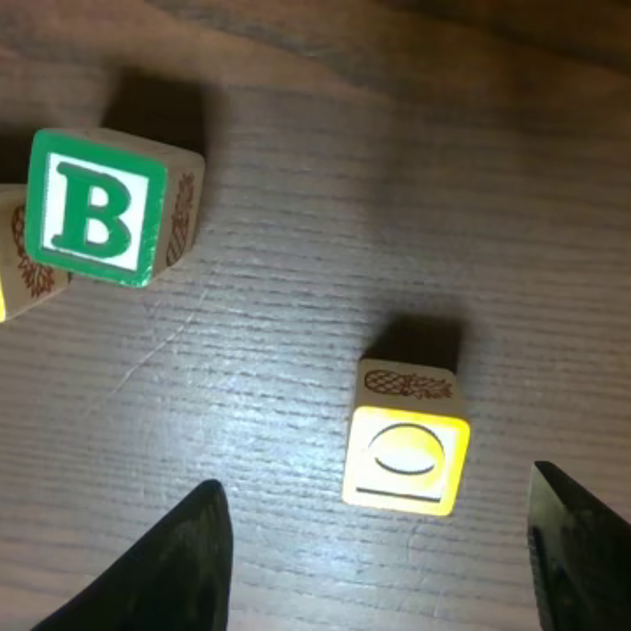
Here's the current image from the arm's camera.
Carrying the green block at (113, 200) to the yellow block at (409, 446) means a horizontal move to the right in the frame.
The vertical direction in the picture that takes the green block at (113, 200) to the yellow block at (409, 446) is down.
